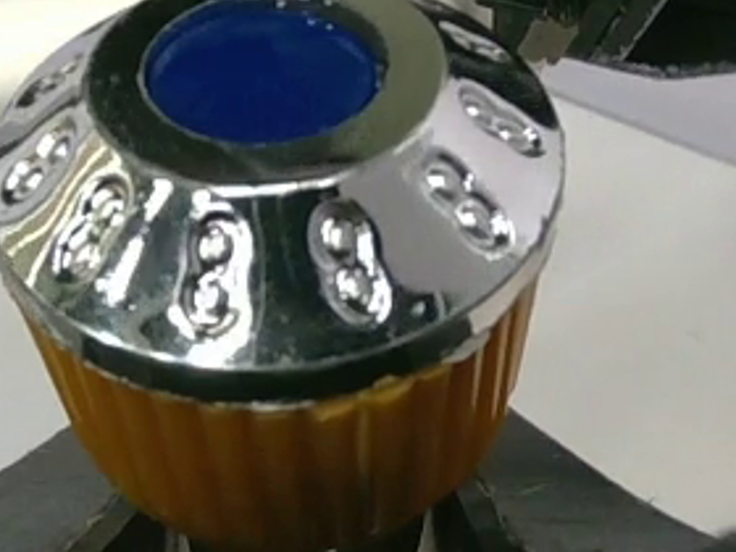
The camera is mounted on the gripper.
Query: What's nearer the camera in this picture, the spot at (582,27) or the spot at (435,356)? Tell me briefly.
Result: The spot at (435,356).
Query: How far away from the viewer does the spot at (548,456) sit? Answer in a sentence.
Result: That's 9.6 cm.
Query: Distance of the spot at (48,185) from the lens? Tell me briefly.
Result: Close to 7.8 cm.
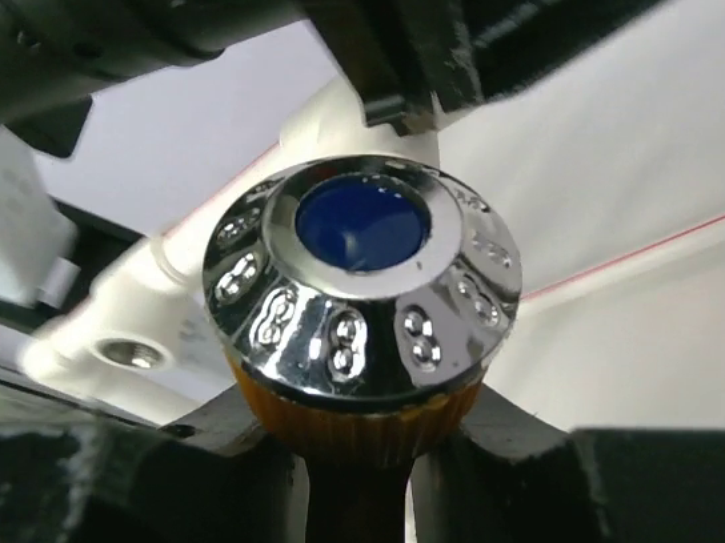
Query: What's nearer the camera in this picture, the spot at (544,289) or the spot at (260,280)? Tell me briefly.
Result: The spot at (260,280).
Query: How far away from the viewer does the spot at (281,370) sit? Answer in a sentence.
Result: That's 6.7 cm.
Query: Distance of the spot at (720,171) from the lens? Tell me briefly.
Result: Close to 51.7 cm.
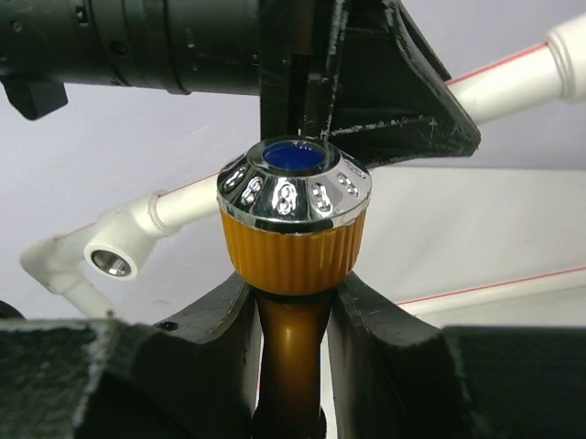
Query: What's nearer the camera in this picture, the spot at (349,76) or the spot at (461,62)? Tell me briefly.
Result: The spot at (349,76).
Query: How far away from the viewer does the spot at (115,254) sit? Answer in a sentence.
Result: That's 21.7 cm.
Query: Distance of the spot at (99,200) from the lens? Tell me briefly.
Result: Close to 63.0 cm.
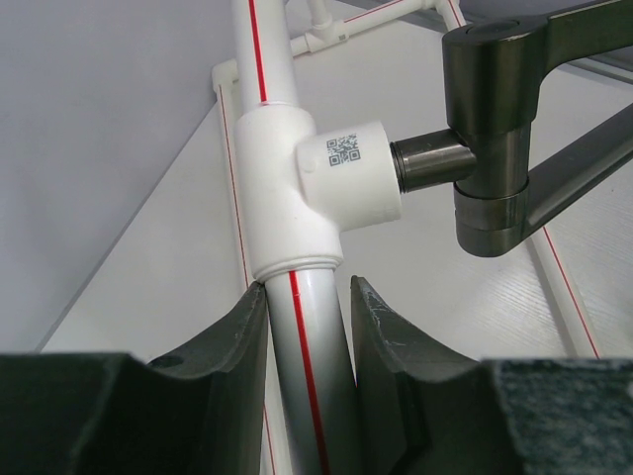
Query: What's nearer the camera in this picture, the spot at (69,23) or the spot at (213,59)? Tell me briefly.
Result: The spot at (69,23).
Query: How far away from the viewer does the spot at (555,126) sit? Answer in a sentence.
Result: That's 58.9 cm.
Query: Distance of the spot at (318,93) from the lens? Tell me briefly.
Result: Close to 72.8 cm.
